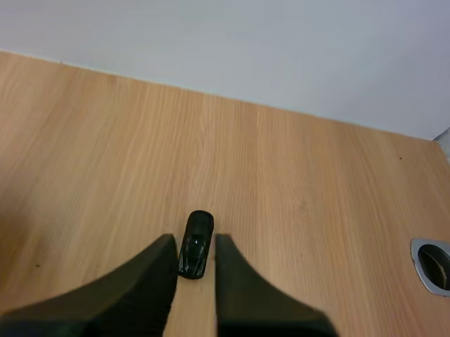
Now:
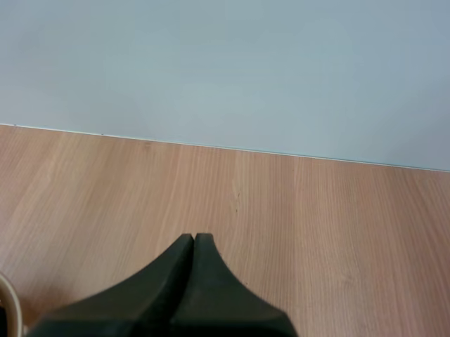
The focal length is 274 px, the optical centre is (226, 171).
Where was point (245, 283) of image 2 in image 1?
[212, 203]
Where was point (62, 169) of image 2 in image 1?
[12, 89]
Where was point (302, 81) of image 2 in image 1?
[274, 17]
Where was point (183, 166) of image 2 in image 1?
[151, 100]
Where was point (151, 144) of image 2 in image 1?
[116, 77]
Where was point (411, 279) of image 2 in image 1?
[352, 205]
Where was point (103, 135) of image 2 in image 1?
[62, 62]
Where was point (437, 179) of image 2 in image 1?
[373, 133]
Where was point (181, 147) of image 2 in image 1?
[148, 83]
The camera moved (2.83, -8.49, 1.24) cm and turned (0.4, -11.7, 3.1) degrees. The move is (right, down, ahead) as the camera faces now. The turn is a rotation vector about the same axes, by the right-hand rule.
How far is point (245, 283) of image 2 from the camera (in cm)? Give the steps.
In image 1: (212, 203)
Lens distortion: small
With the camera's turn undone = (212, 203) rotated by (-0.4, 11.7, -3.1) degrees = (270, 205)
Shift in y = 205 − 283 = -78 px
Pixels from centre = 205 − 171 = 34 px
Depth = (focal length × move down − pixels from centre × move ahead) / shift = (274 × (-8.49) − 34 × 1.24) / (-78) = (-2326.26 − 42.16) / (-78) = -2368.42 / (-78) = 30.4 cm
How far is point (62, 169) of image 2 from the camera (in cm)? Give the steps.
In image 1: (12, 89)
Lens distortion: small
With the camera's turn undone = (12, 89) rotated by (-0.4, 11.7, -3.1) degrees = (88, 110)
Shift in y = 110 − 169 = -59 px
Pixels from centre = 110 − 171 = -61 px
Depth = (focal length × move down − pixels from centre × move ahead) / shift = (274 × (-8.49) − (-61) × 1.24) / (-59) = (-2326.26 − (-75.64)) / (-59) = -2250.62 / (-59) = 38.1 cm
